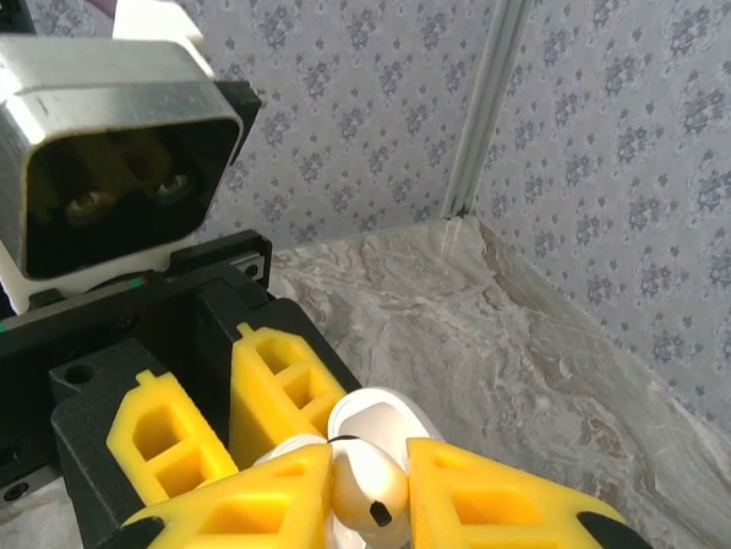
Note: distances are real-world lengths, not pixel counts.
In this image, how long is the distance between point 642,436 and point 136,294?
57.4cm

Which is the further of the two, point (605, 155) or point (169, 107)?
point (605, 155)

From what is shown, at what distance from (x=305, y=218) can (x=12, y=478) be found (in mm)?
665

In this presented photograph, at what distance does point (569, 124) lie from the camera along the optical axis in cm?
66.8

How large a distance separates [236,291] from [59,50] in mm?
79

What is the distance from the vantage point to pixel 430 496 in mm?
68

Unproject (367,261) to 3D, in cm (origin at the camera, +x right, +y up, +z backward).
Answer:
(0.4, 1.9, -71.5)

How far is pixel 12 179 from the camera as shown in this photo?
0.08 meters

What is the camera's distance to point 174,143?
96 mm

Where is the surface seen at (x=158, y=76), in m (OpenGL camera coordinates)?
(-0.041, 0.039, -0.094)

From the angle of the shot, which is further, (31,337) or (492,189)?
(492,189)

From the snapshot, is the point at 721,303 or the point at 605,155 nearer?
the point at 721,303

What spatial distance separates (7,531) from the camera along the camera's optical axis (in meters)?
0.38

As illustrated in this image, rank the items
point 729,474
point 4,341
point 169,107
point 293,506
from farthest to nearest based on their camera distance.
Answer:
point 729,474
point 4,341
point 169,107
point 293,506

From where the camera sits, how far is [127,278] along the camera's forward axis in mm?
139

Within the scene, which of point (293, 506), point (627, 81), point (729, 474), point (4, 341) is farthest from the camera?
point (627, 81)

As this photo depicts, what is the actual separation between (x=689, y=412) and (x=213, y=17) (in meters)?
0.72

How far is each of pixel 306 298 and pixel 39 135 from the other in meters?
0.56

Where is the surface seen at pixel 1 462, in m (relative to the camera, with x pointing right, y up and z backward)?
(-0.097, -0.050, -0.125)

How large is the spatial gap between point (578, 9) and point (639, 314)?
0.41 meters

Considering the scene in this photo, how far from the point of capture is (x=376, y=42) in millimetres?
650

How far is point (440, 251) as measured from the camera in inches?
29.84

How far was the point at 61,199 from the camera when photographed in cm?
8.8
